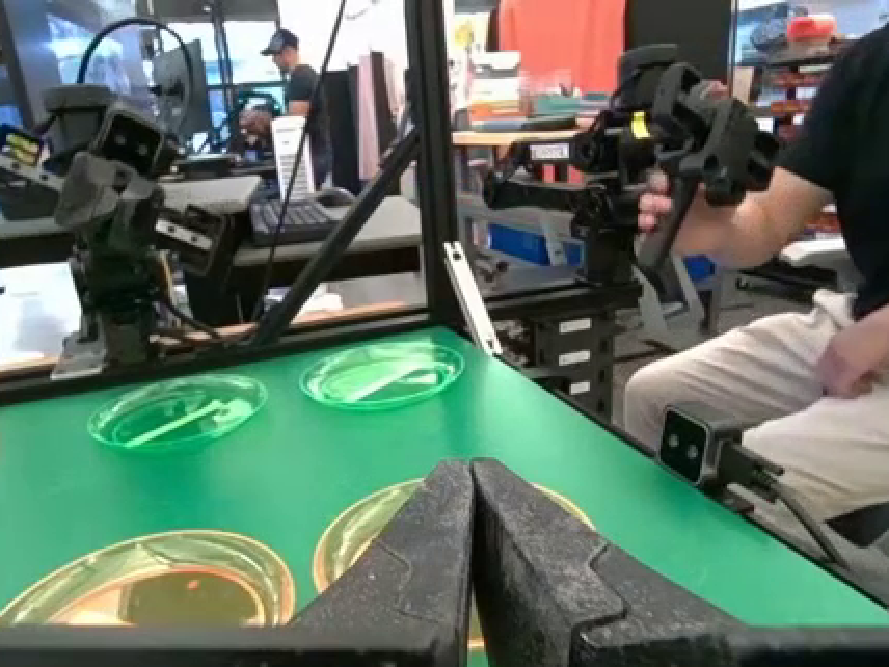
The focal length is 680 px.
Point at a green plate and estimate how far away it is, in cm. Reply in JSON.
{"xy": [374, 377], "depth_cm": 66.5}
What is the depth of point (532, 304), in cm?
84.0
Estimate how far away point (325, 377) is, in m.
0.68
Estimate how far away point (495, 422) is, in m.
0.55
